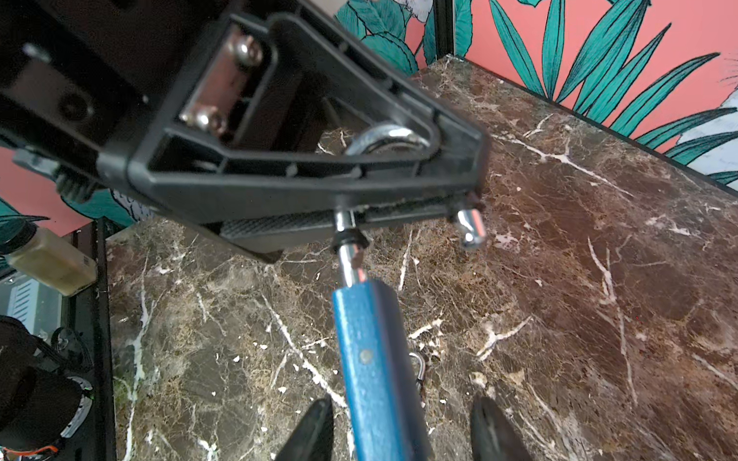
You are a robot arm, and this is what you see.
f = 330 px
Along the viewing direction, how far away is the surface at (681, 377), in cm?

27.1

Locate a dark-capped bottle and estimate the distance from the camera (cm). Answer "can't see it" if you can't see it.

(47, 258), 46.4cm

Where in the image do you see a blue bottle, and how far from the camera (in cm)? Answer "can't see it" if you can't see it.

can't see it

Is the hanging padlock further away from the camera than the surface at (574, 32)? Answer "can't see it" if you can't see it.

no

